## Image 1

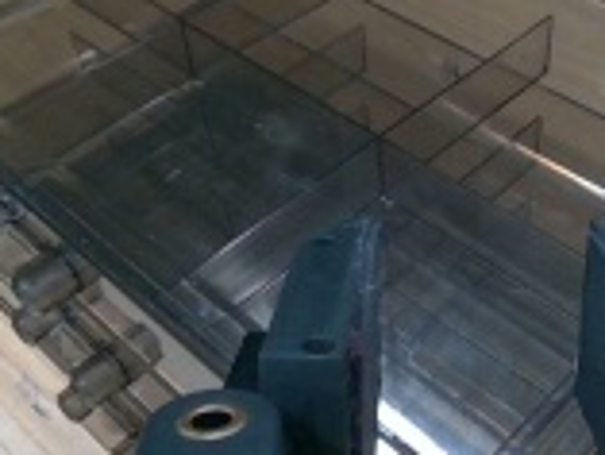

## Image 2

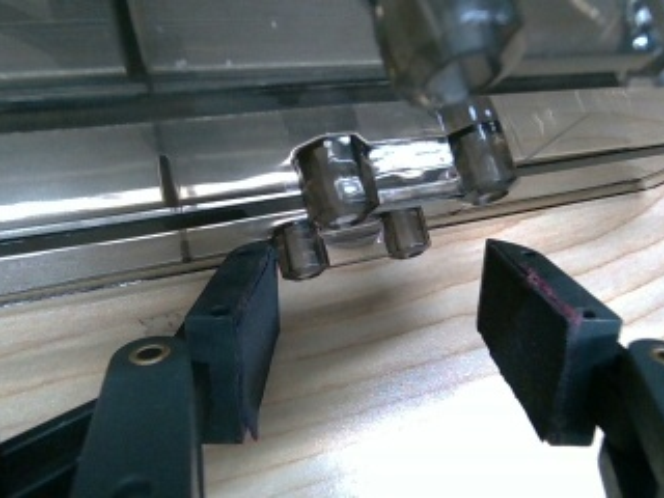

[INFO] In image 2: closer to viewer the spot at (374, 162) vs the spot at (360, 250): the spot at (374, 162)
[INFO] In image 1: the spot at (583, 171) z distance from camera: 228 mm
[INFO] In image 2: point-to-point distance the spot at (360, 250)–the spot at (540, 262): 73 mm
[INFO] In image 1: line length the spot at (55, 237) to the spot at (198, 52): 84 mm
